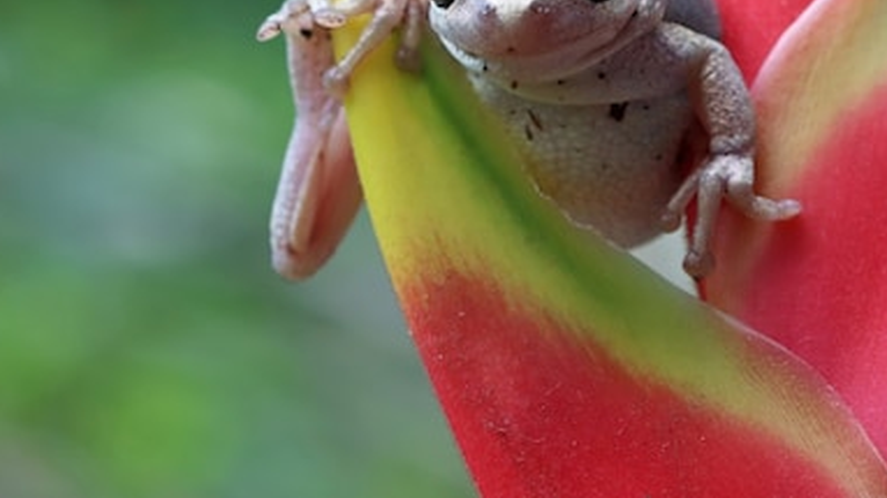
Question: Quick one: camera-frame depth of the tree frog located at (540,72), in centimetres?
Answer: 19.1 centimetres

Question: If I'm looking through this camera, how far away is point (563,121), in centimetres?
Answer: 19.9 centimetres

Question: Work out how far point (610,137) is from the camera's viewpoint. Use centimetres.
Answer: 19.7 centimetres

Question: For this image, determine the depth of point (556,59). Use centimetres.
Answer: 19.0 centimetres

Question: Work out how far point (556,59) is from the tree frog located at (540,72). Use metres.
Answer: 0.002 metres

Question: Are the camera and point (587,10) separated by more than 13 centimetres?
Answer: yes

